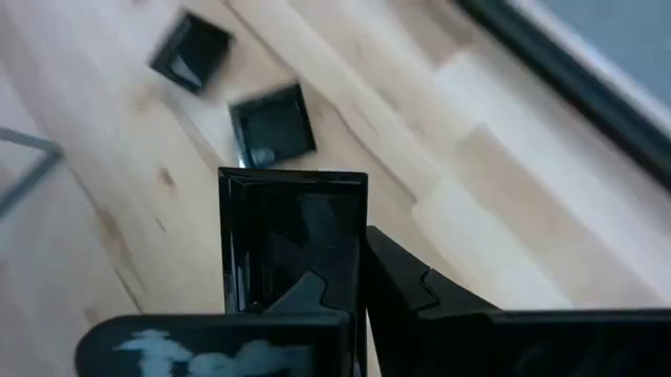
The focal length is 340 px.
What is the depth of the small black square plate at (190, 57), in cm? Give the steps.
Real size ~ 6.1 cm
Edges: (173, 80), (210, 24)
Size in the image = sqrt((210 - 173)**2 + (80 - 24)**2) = 67 px
Depth = focal length * real size / size in the image = 340 * 6.1 / 67 = 31.0 cm
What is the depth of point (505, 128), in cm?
25.7
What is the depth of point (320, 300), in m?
0.062
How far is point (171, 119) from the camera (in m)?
0.309
